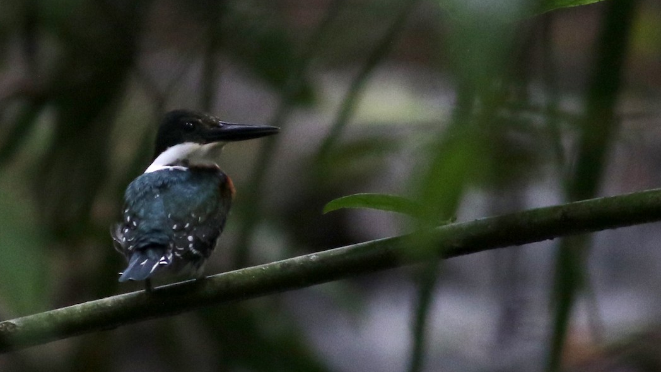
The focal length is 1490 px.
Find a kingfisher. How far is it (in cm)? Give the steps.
Position in the image: (179, 197)
Opposite edges: (139, 280), (217, 118)
Size in the image = √((217 − 139)² + (280 − 118)²) = 180 px
True size ≈ 10.5 cm
Distance from the camera = focal length × true size / size in the image = 1490 × 10.5 / 180 = 86.9 cm
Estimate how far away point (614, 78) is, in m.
0.863
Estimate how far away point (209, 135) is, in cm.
93.0
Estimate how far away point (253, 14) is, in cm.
117.1
